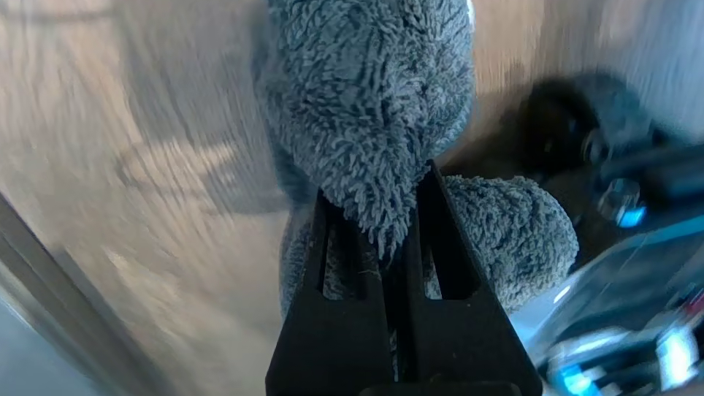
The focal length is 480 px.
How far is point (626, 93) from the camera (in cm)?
45.6
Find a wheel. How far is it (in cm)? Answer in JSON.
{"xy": [567, 136], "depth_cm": 47.3}
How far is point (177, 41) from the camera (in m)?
0.42
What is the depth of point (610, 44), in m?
0.54
